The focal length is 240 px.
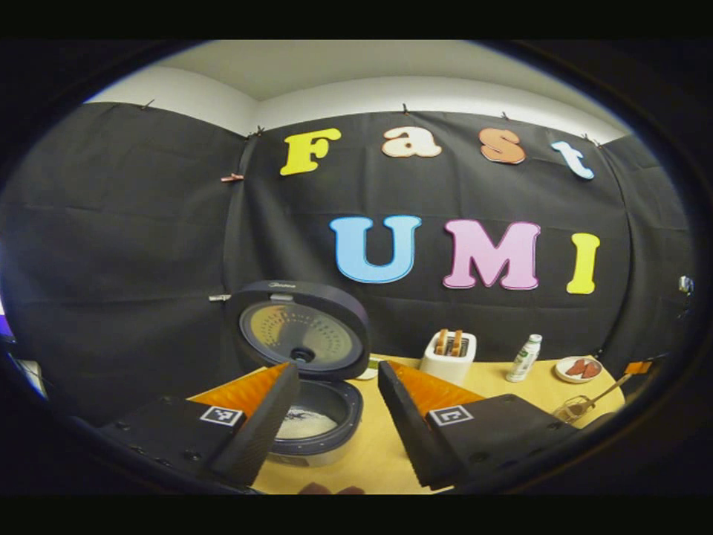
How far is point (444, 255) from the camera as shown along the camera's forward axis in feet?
2.685

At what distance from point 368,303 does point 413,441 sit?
2.749 ft

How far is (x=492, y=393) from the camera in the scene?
0.492 m

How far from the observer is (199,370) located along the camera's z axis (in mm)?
892

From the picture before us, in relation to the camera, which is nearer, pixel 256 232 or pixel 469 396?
pixel 469 396

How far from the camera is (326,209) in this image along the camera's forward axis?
36.05 inches

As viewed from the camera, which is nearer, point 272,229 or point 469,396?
point 469,396

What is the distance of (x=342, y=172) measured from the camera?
89.3 centimetres

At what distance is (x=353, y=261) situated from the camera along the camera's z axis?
889 millimetres

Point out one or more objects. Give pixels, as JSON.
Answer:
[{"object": "rice cooker", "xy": [309, 439]}, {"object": "wooden spoon", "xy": [605, 391]}, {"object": "glass chopstick holder", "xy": [570, 409]}]

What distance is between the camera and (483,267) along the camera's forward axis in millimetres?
772

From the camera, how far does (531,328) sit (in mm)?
693

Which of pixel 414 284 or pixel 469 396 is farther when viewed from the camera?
pixel 414 284

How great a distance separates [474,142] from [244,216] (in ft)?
3.623

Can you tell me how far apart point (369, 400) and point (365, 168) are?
0.887m

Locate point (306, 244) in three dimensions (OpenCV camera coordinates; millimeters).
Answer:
(-205, -106, 953)

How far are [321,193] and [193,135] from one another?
73.8 centimetres

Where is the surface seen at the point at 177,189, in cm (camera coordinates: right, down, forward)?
(-77.1, -39.4, 76.2)
